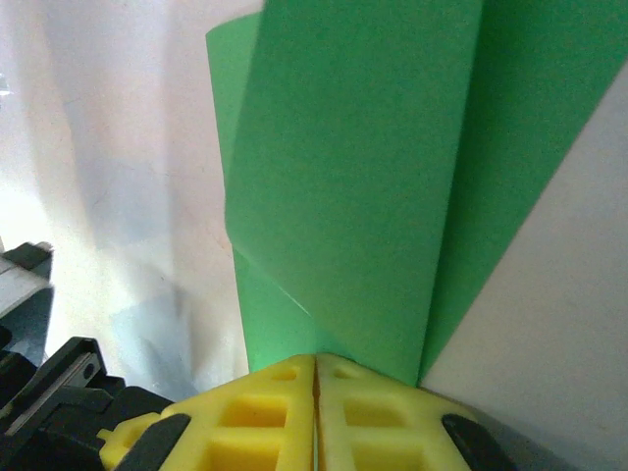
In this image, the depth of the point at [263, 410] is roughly 72 mm.
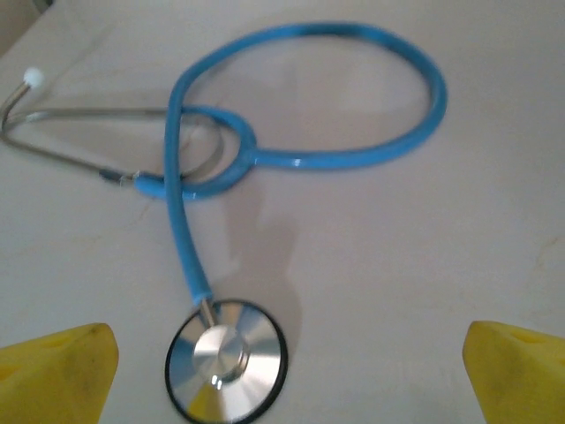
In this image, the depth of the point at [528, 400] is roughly 71 mm.
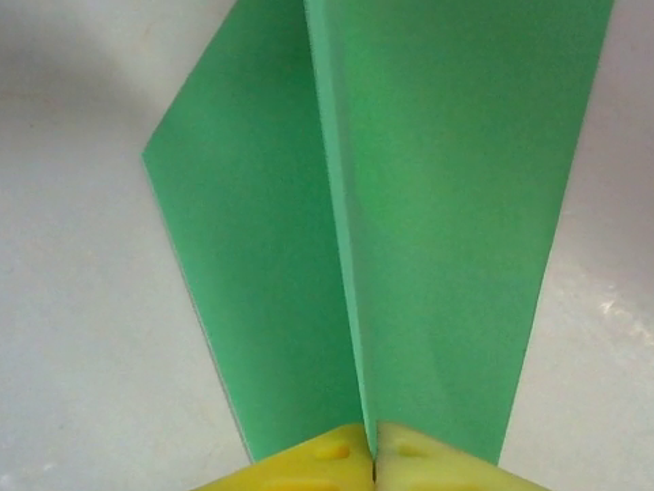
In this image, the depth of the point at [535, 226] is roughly 118 mm.
